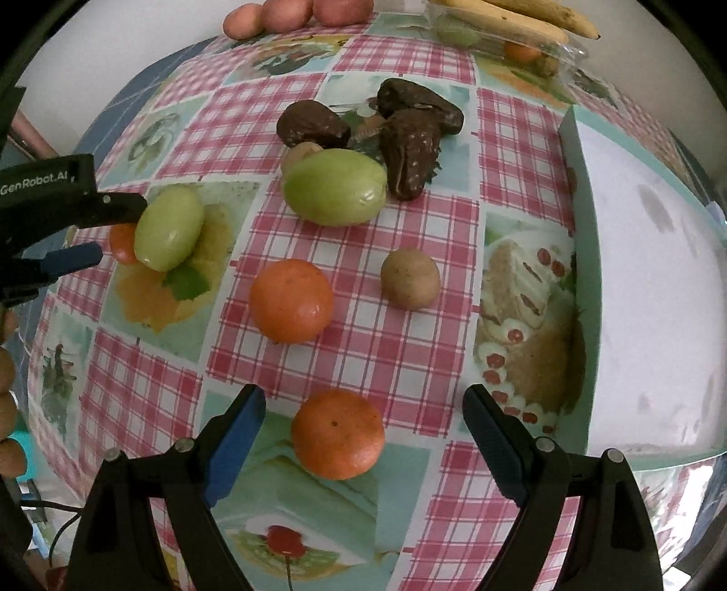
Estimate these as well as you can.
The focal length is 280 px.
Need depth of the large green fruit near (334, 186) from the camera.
The large green fruit near (334, 186) sits about 11.0 cm away.

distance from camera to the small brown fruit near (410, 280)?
Depth: 10.7 cm.

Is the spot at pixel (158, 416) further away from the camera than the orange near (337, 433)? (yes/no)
Yes

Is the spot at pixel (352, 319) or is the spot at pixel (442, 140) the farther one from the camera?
That would be the spot at pixel (442, 140).

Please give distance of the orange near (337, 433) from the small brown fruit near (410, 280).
Around 6.3 cm.

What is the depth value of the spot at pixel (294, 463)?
11.4 cm, roughly.

